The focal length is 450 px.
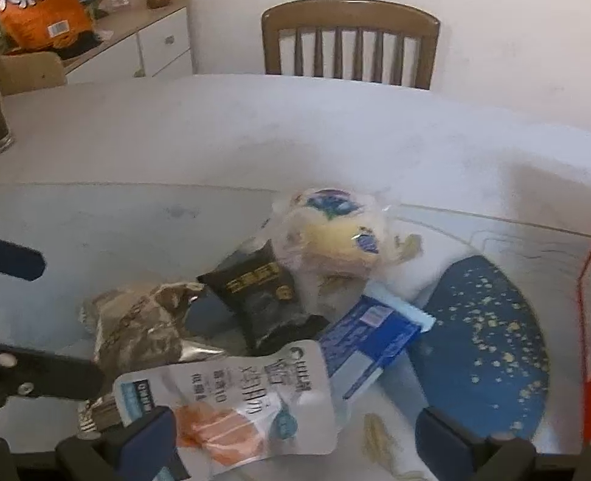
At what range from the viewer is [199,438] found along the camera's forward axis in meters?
0.209

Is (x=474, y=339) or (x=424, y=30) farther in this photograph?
(x=424, y=30)

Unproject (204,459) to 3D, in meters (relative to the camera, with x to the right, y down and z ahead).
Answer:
(-0.046, 0.107, 0.202)

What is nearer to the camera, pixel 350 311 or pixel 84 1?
pixel 350 311

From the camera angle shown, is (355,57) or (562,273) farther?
(355,57)

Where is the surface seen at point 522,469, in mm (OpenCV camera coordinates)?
(44, 42, 70)

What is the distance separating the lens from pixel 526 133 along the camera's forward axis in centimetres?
52.7

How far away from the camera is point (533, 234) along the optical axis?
1.206ft

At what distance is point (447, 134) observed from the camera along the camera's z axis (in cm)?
50.8

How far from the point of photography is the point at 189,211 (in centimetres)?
39.3

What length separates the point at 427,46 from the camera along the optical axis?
109.0cm

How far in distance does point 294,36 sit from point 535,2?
2.185ft

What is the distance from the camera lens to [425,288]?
31.7cm

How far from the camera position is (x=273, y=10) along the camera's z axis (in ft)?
3.400

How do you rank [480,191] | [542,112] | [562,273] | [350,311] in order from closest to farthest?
[350,311]
[562,273]
[480,191]
[542,112]

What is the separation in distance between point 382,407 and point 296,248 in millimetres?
127

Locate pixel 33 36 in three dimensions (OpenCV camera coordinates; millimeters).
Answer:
(-493, -410, 700)

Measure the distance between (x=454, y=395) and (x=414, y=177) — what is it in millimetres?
242

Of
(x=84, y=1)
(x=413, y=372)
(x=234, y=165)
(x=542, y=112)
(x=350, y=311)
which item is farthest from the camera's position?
(x=542, y=112)

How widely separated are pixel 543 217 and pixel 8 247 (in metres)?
0.432

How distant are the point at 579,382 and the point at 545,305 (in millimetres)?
70

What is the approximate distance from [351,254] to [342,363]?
0.079 meters

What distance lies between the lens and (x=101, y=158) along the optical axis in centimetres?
48.2
